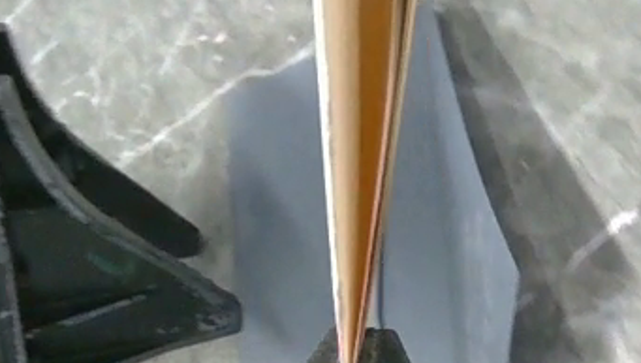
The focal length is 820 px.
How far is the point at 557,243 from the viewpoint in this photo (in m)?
0.250

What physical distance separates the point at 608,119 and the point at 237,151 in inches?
6.88

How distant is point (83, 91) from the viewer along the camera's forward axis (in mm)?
472

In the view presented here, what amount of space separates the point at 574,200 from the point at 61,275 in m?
0.167

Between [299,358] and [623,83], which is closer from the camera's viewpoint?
[623,83]

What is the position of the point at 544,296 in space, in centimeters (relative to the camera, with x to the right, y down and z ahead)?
(7.0, 3.6, 24.9)

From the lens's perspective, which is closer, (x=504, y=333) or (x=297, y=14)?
(x=504, y=333)

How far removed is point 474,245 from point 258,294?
0.359 ft

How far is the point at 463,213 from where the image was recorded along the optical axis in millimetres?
276

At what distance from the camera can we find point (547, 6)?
0.875ft

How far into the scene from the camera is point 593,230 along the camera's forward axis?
0.792 ft

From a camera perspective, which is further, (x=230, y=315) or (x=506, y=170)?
(x=230, y=315)

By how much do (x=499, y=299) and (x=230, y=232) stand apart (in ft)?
0.465

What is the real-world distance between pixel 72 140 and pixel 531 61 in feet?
0.604

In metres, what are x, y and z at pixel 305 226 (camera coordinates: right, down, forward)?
(-0.005, 0.019, 0.329)

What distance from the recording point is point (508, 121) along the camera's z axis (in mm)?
270

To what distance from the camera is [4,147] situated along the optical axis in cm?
25.0

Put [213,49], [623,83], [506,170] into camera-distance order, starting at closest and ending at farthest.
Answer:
[623,83] → [506,170] → [213,49]

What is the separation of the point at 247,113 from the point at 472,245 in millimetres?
136

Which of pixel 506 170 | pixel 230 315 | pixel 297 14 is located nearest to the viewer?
pixel 506 170

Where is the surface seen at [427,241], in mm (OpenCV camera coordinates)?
(38, 21, 285)

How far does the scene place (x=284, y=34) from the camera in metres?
0.357

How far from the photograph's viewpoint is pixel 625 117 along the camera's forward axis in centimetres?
24.1
